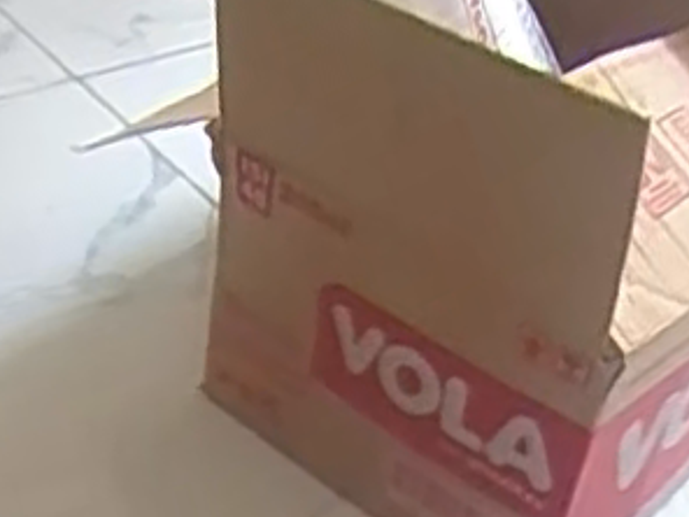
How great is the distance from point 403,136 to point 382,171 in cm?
2.8

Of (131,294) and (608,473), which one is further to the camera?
(131,294)

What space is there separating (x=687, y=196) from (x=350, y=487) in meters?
0.235

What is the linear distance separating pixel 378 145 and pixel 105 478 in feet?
0.821

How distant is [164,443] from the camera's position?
782 mm

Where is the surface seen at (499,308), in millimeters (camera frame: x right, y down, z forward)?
(69, 22, 643)

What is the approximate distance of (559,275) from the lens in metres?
0.602

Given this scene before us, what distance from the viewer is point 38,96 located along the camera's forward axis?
40.35 inches

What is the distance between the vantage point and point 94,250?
897 millimetres

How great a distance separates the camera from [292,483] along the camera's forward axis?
768 mm

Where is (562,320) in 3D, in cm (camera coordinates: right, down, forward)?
(9.1, 2.6, 60.8)

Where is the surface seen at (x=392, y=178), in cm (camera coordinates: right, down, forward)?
(2.2, -3.7, 65.6)

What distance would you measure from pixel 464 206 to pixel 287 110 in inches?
3.95

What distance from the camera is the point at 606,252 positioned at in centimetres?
57.5

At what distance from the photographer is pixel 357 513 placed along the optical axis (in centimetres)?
75.8

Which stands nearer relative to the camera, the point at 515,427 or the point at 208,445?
the point at 515,427

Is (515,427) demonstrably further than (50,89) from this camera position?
No

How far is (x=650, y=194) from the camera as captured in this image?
0.663m

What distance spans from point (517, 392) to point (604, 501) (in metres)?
0.089

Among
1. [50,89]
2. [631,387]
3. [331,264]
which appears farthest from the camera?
[50,89]

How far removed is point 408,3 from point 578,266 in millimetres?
129

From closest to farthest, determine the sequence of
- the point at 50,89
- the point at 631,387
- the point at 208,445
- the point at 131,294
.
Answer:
the point at 631,387 → the point at 208,445 → the point at 131,294 → the point at 50,89

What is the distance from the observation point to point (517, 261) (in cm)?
62.2
